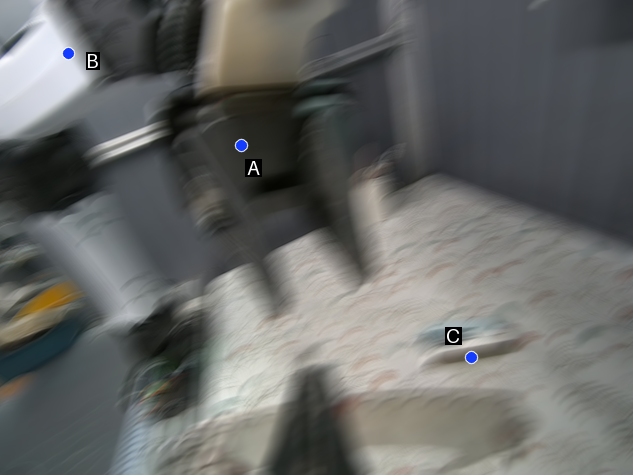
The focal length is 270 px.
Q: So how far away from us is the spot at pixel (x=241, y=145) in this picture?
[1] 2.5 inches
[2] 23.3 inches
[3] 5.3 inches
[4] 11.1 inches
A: 3
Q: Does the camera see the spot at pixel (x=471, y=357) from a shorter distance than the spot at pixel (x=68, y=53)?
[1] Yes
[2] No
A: 2
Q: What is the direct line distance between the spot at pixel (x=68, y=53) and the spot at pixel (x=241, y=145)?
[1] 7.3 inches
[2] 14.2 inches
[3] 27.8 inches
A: 1
